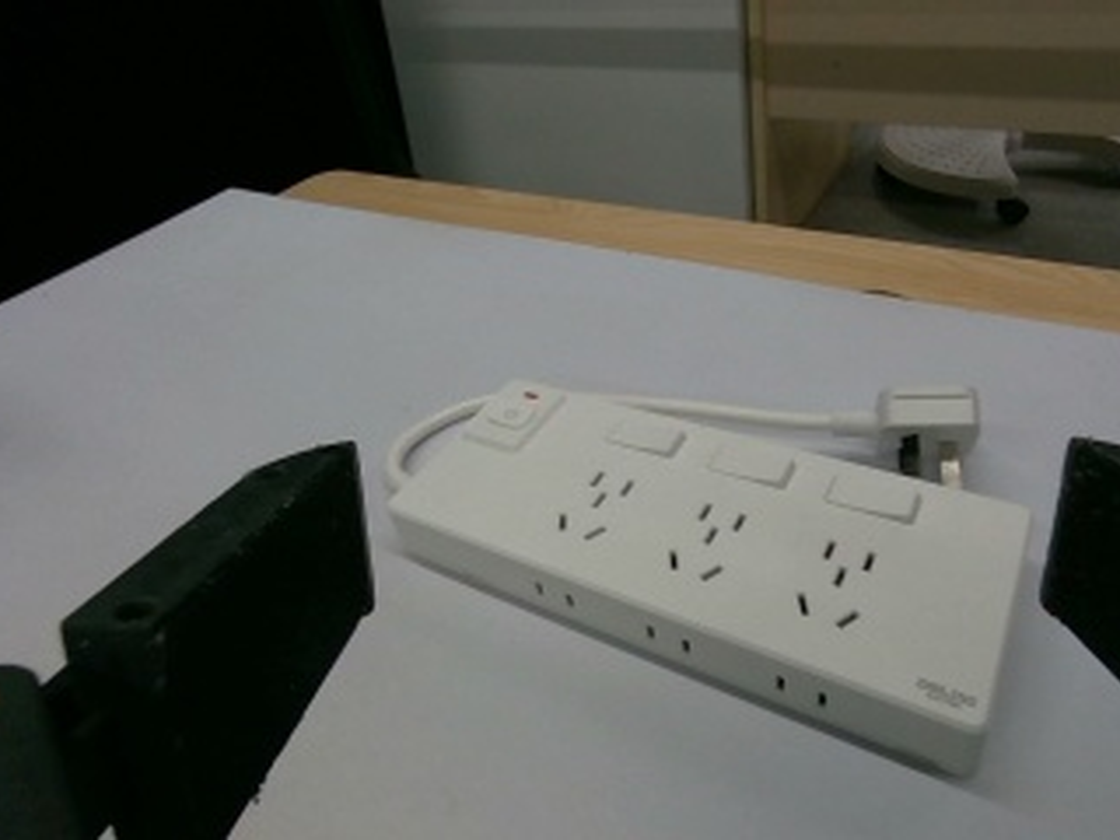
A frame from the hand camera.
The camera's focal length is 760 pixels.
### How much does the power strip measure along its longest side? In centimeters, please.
21.0

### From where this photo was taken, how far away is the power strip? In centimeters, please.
24.0

